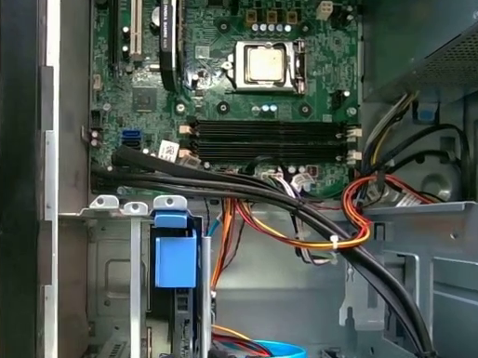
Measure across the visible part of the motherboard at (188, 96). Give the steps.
True size ≈ 24.4 cm
Edges: (91, 96), (358, 96)
Size in the image = 358 - 91 = 267 px
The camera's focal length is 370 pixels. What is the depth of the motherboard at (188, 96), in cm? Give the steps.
Distance from the camera = focal length × true size / size in the image = 370 × 24.4 / 267 = 33.8 cm
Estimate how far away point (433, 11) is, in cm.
24.7
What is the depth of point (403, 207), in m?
0.26
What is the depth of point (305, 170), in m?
0.33
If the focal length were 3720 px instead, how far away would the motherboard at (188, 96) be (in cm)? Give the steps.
Distance from the camera = focal length × true size / size in the image = 3720 × 24.4 / 267 = 340.0 cm
